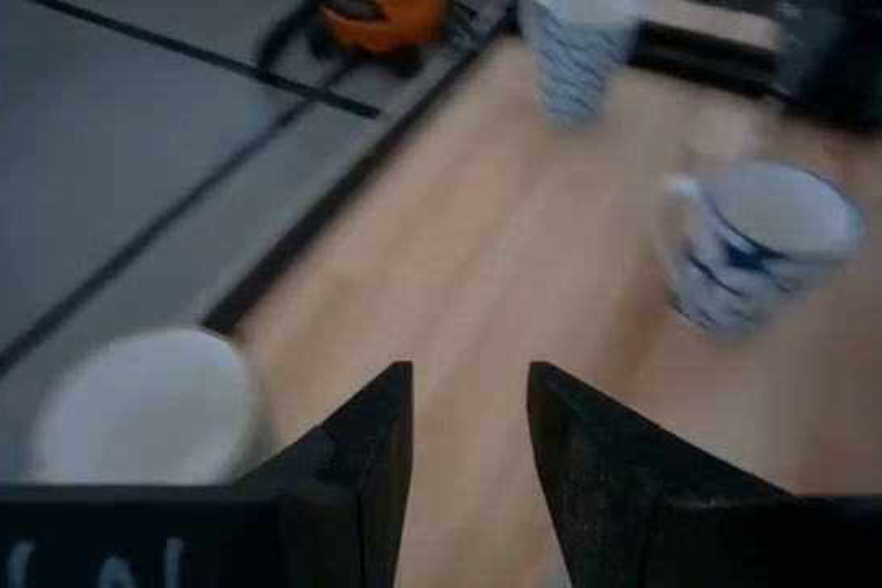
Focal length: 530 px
Quick one: fingertip distance to the coffee mug at (778,227)?
28.7 cm

Need to know: does aligning with the white handle at (680,187) require a leftward move of the jaws? True or false?
false

Please estimate how far the white handle at (680,187) lies ahead of the gripper tips along its pointing axis.
25.4 cm

how much up/down does the arm need to go, in the end effector's frame, to face the white handle at (680,187) straight on
up by 0.7 cm

